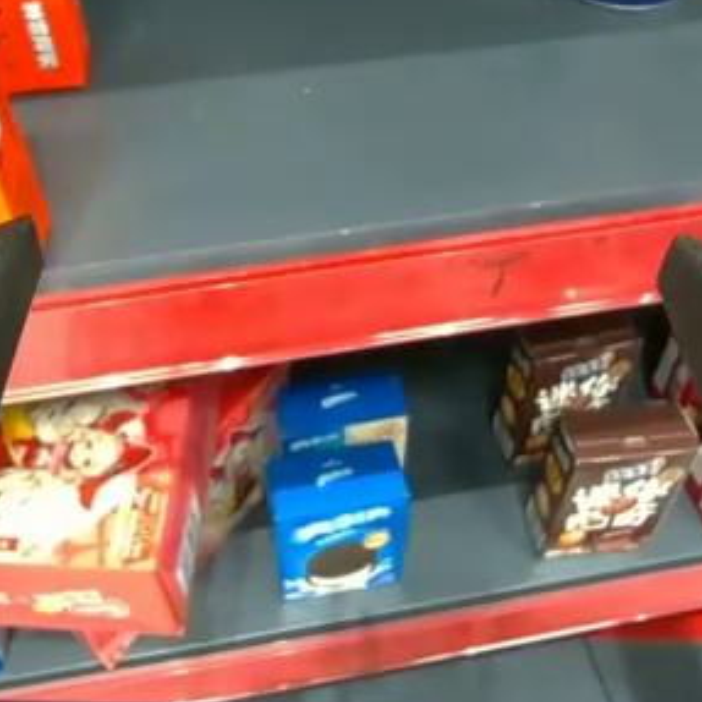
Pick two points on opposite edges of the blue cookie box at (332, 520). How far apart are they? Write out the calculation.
True size ≈ 9.1 cm
Opposite edges: (276, 529), (407, 510)
Size in pixels = √((407 - 276)² + (529 - 510)²) = 132 px
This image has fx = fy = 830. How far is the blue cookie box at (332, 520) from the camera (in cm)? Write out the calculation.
Depth = focal length · true size / size in pixels = 830 · 9.1 / 132 = 57.2 cm
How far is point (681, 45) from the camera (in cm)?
41.4
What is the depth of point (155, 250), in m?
0.314
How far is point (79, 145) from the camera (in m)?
0.365
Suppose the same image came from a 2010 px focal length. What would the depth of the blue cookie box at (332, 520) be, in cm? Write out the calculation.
Depth = focal length · true size / size in pixels = 2010 · 9.1 / 132 = 138.6 cm
